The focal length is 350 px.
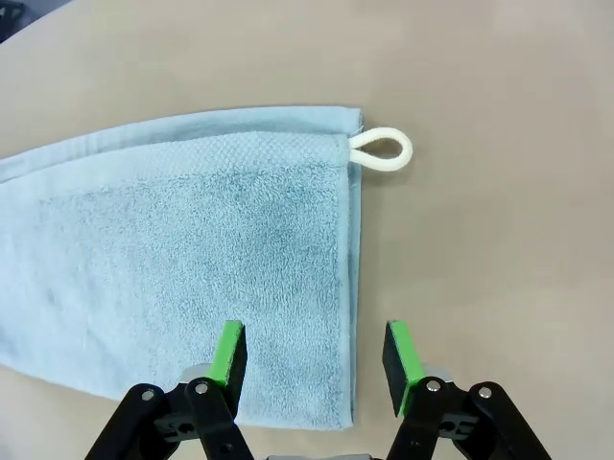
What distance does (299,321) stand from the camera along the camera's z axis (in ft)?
0.599

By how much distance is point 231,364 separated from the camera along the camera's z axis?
0.375ft

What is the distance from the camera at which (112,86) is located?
0.178m

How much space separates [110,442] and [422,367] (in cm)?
9.7

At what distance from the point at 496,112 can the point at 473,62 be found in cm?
2.8

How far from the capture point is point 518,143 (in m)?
0.151

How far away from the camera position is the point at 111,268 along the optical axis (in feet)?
0.646

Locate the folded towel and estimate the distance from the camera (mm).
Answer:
[193,249], 185 mm

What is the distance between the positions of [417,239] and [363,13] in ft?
0.394

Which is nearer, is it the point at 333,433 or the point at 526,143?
the point at 526,143

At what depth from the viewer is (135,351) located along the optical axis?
206 millimetres

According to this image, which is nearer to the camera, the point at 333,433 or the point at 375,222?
the point at 375,222

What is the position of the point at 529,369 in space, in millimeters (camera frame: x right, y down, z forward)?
(133, 80, 170)

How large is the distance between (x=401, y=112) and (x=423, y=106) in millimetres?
12

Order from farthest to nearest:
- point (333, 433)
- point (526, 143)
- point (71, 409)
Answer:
point (71, 409) → point (333, 433) → point (526, 143)

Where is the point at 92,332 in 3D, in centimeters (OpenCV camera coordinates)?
(-15.6, 6.9, 21.0)

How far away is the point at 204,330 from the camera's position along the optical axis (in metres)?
0.193

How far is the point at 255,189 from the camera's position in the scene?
0.173 m
